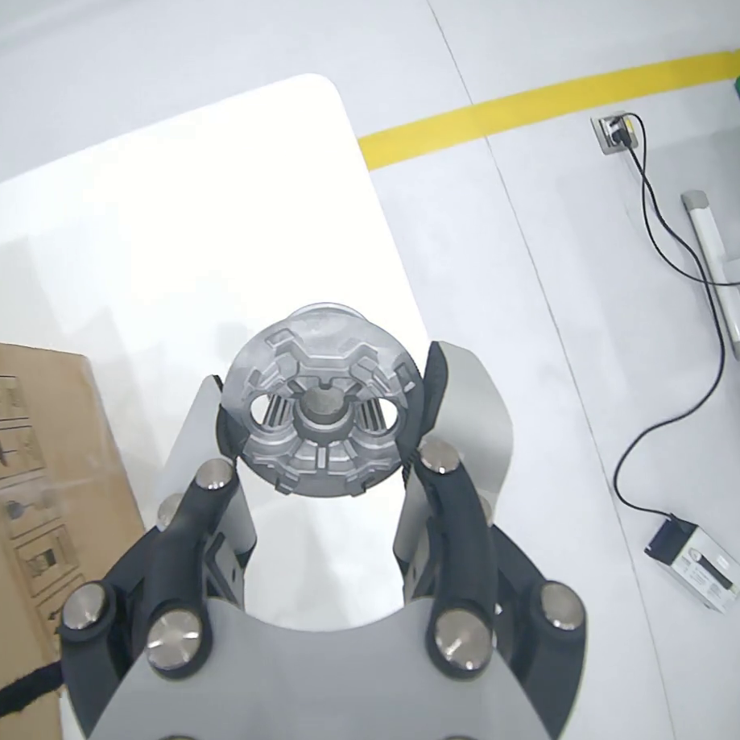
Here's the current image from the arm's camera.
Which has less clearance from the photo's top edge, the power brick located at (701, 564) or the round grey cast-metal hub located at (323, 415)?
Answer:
The round grey cast-metal hub.
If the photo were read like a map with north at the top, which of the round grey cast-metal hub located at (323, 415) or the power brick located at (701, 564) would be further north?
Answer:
The round grey cast-metal hub.
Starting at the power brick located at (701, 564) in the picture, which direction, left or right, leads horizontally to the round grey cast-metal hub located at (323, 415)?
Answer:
Left.
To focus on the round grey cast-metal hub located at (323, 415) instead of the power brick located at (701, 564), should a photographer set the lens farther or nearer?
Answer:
Nearer.
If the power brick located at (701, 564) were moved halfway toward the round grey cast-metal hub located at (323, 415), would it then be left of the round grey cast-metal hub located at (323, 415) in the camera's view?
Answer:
No.
